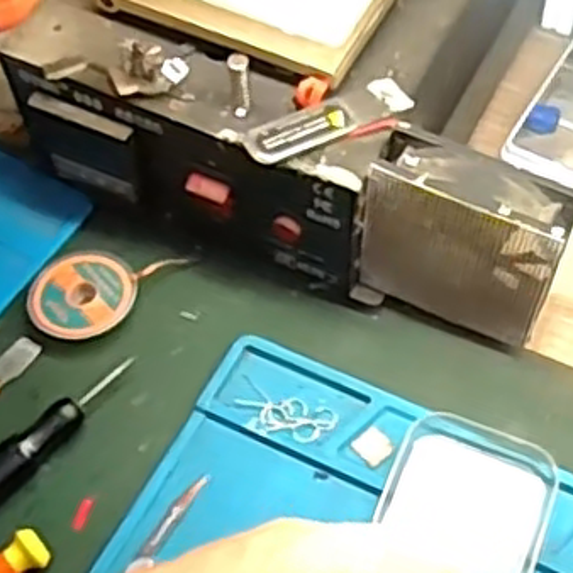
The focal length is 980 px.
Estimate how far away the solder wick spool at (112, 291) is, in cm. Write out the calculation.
Edge pixels: (25, 310), (194, 259)
Physical span: about 7.9 cm
Span in pixels = sqrt((194 - 25)^2 + (310 - 259)^2) = 177 px
Distance from the camera = focal length * physical span / span in pixels = 980 * 7.9 / 177 = 43.7 cm
